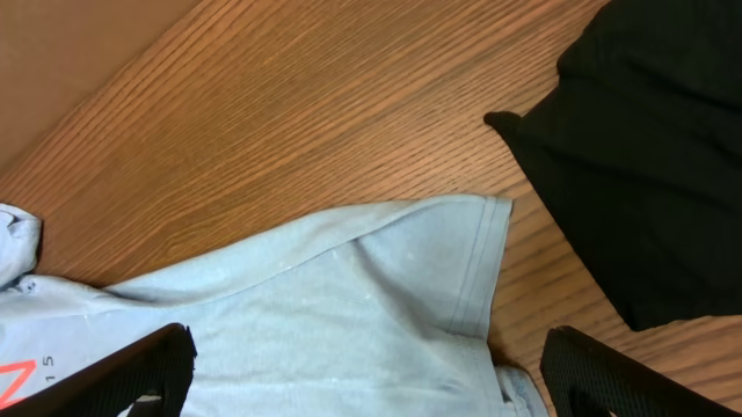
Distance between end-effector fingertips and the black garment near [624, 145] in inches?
7.7 inches
